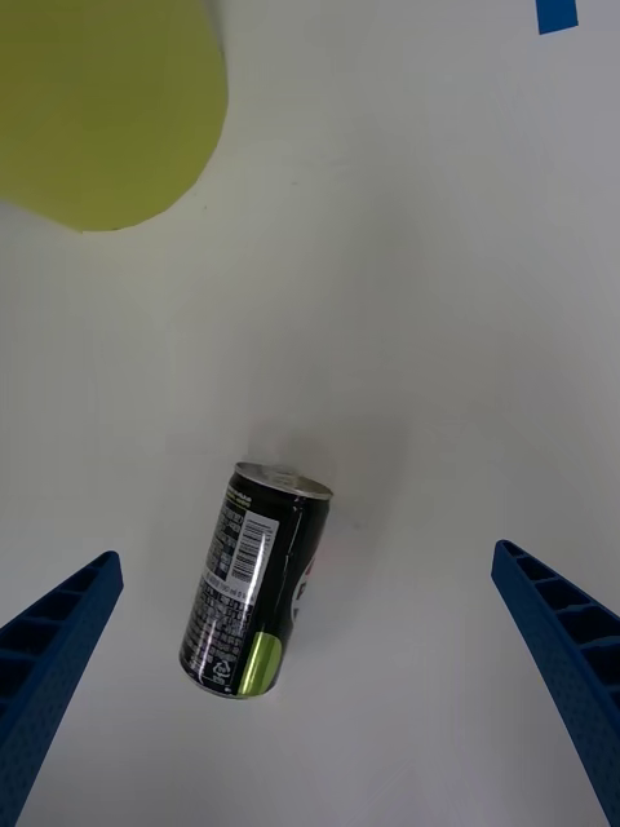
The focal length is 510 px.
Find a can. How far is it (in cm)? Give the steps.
Pixel: (256, 580)
Edge pixels: (205, 567), (300, 597)
Size in pixels = sqrt((300 - 205)^2 + (597 - 567)^2) = 100 px
Real size: about 4.7 cm
Depth = focal length * real size / size in pixels = 510 * 4.7 / 100 = 24.0 cm
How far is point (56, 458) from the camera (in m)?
0.311
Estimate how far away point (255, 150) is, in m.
0.291
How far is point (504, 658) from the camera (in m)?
0.255
